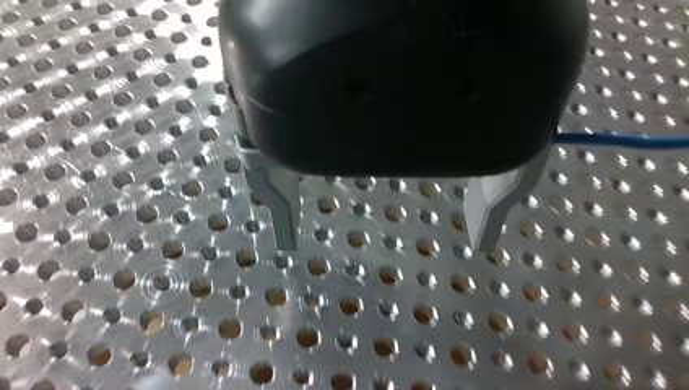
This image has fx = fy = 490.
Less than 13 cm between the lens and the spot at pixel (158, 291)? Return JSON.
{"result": false}

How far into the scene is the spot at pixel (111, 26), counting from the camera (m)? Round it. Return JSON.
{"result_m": 0.25}

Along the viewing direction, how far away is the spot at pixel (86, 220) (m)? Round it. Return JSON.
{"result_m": 0.20}

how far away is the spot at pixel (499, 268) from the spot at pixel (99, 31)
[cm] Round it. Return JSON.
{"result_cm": 22}

